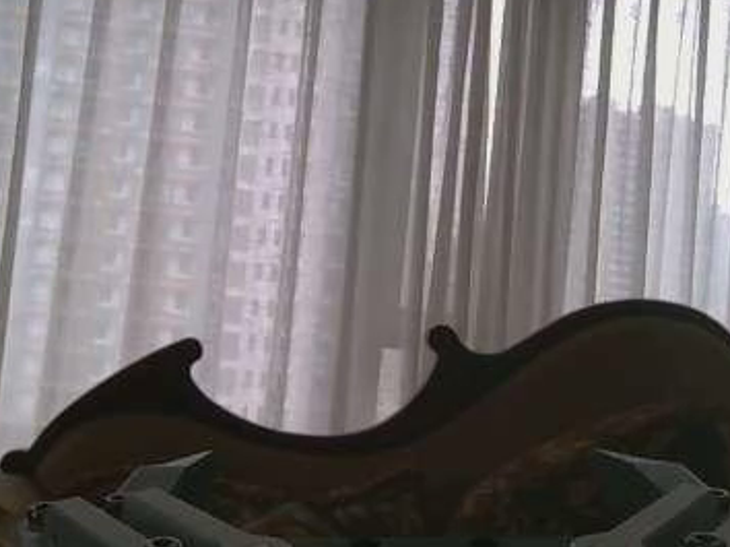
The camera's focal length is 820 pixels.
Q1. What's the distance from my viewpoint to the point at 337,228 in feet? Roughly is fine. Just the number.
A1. 8

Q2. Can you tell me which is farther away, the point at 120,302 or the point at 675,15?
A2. point at 675,15

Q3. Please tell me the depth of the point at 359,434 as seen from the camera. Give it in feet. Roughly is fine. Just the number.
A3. 6

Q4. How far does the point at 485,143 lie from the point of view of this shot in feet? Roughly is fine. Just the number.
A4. 8

